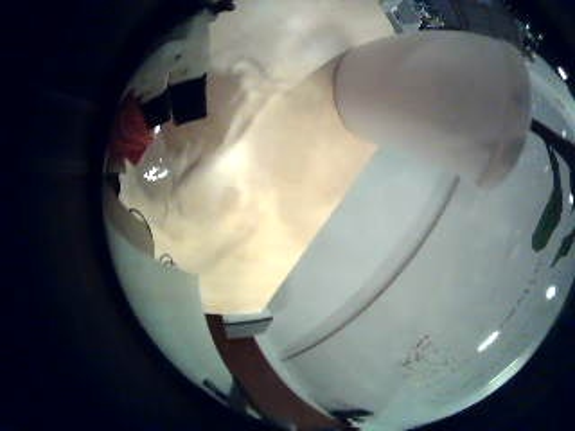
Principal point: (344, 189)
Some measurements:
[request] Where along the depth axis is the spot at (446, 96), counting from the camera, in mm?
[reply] 69 mm
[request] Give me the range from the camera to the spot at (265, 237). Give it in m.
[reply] 0.195 m
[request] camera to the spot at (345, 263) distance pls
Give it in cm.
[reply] 67.5 cm
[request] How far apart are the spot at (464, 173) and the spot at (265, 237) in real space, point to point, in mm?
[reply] 282 mm
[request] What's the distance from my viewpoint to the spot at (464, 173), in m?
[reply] 0.104 m
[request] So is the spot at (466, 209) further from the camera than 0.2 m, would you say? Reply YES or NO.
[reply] YES
